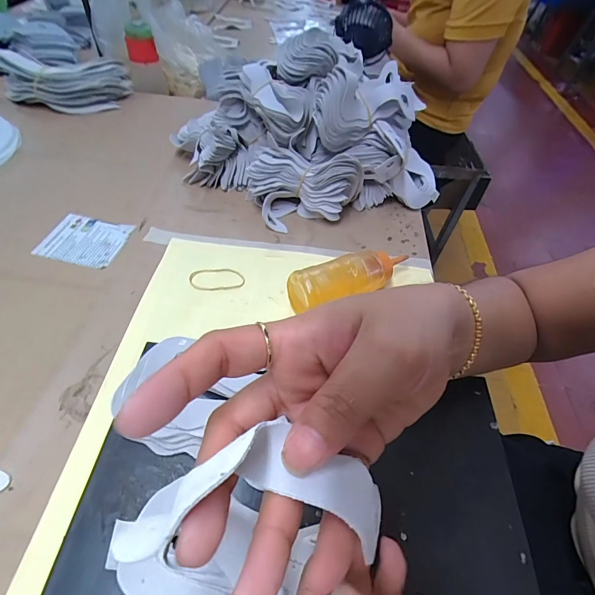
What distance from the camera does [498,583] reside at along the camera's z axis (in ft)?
0.760

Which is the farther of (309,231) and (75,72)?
(75,72)

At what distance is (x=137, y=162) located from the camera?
0.530 metres

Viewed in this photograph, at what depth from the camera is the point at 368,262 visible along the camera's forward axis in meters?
0.379

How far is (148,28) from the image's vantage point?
0.604 meters

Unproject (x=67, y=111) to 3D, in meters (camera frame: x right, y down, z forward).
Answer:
(-0.379, -0.306, 0.588)

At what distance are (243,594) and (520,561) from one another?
229mm

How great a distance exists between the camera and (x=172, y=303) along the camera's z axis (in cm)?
36.8

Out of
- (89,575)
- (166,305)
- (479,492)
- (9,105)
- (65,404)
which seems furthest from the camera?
(9,105)

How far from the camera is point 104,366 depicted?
0.323 meters

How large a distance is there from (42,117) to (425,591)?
782 millimetres

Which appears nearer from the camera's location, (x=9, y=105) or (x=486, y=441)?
(x=486, y=441)

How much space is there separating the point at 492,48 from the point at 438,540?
0.960m

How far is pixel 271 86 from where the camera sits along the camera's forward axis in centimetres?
42.4

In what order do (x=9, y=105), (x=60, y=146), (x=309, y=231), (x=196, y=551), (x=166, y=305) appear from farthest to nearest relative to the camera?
(x=9, y=105)
(x=60, y=146)
(x=309, y=231)
(x=166, y=305)
(x=196, y=551)

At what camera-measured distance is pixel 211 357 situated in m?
0.131

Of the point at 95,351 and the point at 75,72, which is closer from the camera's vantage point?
the point at 95,351

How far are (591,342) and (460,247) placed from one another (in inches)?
54.50

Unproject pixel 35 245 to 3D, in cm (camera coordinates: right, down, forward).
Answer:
(-29.8, -5.9, 40.7)

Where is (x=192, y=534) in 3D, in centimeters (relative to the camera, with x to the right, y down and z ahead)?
(-3.3, 7.4, 11.1)

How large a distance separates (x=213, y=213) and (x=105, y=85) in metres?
0.355

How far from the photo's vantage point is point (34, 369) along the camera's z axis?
0.317 metres

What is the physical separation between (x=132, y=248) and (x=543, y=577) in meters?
0.484
